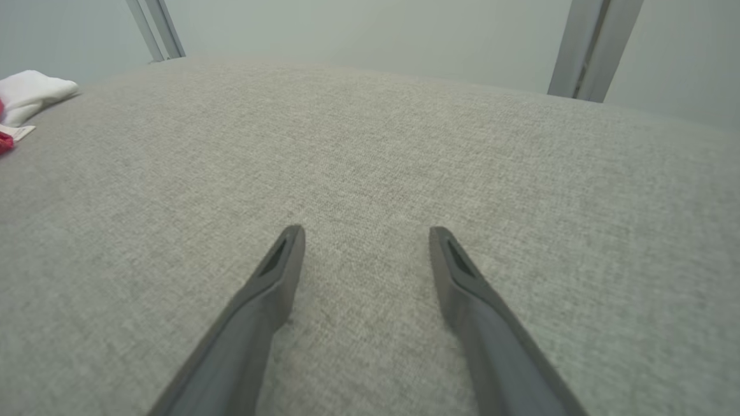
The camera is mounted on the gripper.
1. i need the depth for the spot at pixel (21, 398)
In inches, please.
Depth: 3.1 inches.
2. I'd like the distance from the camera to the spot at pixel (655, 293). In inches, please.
3.5 inches.
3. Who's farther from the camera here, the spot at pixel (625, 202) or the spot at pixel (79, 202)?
The spot at pixel (79, 202) sits farther back.
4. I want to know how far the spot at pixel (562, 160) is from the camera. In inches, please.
Depth: 5.6 inches.
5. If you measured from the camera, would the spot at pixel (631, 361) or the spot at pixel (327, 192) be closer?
That's the spot at pixel (631, 361).
